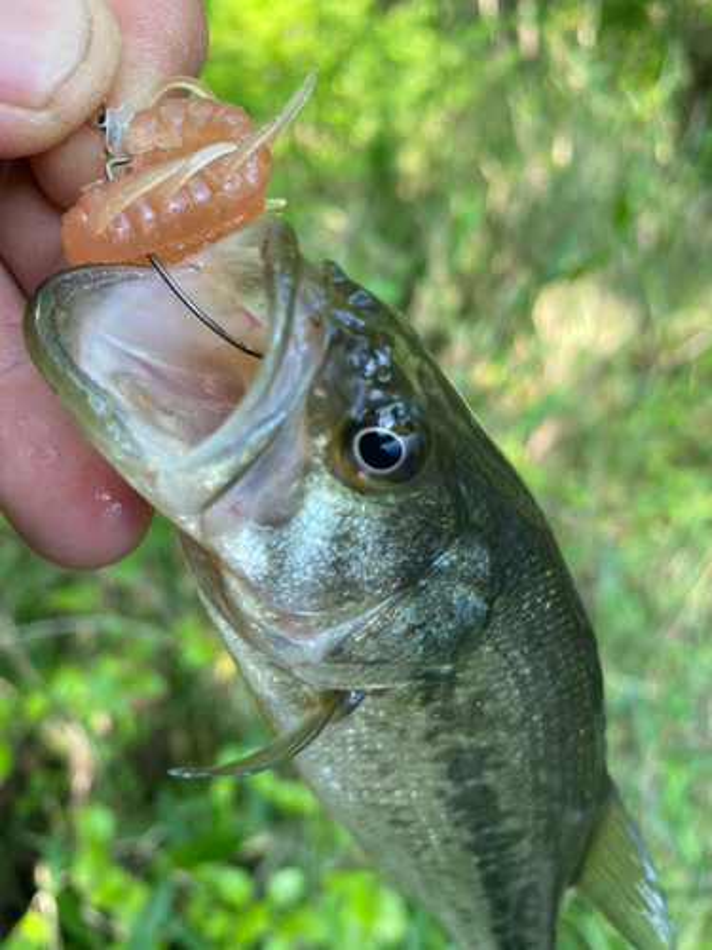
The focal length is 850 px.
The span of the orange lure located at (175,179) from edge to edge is 2.1 centimetres.
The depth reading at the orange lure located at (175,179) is 10.3 centimetres.
